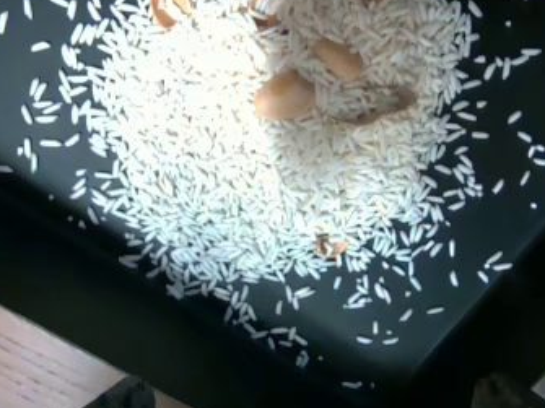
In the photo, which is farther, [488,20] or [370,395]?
[370,395]

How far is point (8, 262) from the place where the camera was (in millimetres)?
170

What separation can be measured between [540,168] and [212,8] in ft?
0.41

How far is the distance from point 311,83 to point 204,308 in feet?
0.30

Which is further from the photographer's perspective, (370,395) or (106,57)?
(370,395)

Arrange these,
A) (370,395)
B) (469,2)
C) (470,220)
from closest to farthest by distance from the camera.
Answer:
1. (469,2)
2. (470,220)
3. (370,395)

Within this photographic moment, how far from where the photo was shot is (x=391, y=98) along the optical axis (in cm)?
17.2

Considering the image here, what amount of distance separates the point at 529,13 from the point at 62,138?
16.0cm

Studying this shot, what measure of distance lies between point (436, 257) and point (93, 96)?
0.13m

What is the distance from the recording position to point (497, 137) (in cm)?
17.9

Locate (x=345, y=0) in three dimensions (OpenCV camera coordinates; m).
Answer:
(0.023, -0.063, 0.163)

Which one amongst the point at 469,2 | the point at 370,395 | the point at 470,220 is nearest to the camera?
the point at 469,2

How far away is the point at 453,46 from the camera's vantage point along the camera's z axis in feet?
0.55

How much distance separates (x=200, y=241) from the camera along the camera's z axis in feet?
0.63

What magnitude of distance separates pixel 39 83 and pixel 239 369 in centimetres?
11.9

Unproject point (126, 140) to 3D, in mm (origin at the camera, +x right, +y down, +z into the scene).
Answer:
(-49, -21, 182)

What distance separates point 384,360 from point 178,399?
8.5cm

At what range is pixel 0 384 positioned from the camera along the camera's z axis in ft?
0.71

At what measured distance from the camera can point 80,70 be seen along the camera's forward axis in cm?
17.6

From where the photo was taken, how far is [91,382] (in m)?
0.22

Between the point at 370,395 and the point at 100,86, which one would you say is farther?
the point at 370,395

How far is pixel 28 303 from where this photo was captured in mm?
162

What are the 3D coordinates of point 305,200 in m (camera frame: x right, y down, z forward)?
(0.012, -0.001, 0.185)
